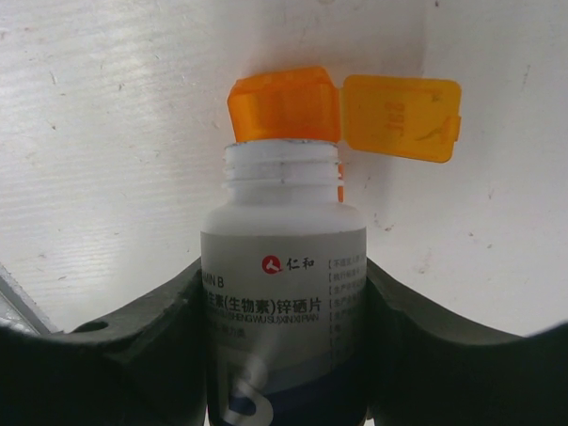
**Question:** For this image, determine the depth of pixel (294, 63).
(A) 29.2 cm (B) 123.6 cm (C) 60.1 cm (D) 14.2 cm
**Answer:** (D)

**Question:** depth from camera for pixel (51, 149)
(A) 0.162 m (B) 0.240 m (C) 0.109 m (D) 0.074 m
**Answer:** (A)

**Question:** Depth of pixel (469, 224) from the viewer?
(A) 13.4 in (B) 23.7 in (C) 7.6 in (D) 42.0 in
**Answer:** (C)

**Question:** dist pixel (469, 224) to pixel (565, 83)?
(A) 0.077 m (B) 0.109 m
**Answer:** (A)

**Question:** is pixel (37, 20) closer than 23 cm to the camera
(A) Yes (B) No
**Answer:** (A)

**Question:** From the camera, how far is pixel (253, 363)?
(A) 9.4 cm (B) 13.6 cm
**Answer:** (A)

